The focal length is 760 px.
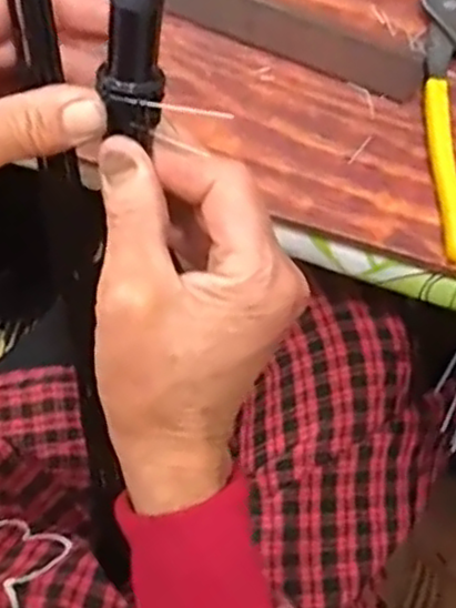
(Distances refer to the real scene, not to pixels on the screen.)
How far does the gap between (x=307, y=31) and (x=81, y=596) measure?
34.5cm

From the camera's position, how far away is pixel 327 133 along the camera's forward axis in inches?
17.17

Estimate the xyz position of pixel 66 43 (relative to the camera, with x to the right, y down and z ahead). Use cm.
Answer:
(-6.1, -9.7, 28.4)

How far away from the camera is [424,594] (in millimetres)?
854

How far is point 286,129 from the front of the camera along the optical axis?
0.437 m

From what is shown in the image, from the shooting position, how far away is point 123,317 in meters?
0.265

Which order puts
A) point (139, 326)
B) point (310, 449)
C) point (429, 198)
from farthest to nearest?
point (310, 449), point (429, 198), point (139, 326)

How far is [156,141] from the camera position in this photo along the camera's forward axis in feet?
0.927

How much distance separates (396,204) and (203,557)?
0.736ft

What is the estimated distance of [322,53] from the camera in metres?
0.447

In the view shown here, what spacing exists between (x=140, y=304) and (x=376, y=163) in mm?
215

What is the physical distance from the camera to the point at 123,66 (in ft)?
0.868

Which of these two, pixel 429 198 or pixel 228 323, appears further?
pixel 429 198

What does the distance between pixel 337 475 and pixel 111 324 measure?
24.4 cm

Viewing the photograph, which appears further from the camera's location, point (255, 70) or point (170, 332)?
point (255, 70)

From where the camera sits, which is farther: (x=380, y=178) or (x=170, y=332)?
(x=380, y=178)

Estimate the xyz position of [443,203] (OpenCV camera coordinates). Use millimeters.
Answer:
(119, -56, 419)

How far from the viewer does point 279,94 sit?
0.442 metres

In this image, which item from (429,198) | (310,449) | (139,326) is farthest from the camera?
(310,449)

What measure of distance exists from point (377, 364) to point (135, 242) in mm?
262

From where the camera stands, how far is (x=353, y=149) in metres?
0.433

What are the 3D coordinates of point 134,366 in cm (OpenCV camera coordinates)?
(-3.2, 2.2, 26.9)

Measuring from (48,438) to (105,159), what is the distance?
316 mm
